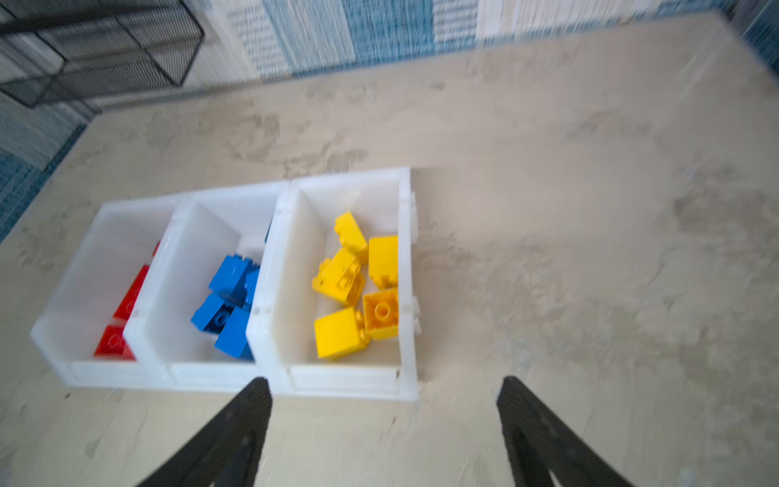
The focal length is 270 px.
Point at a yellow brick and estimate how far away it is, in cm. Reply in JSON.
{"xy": [342, 339], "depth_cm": 24.1}
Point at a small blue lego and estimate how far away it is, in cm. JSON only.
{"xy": [212, 315], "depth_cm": 25.9}
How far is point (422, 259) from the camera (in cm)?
29.6
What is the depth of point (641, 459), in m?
0.197
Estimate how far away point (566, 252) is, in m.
0.270
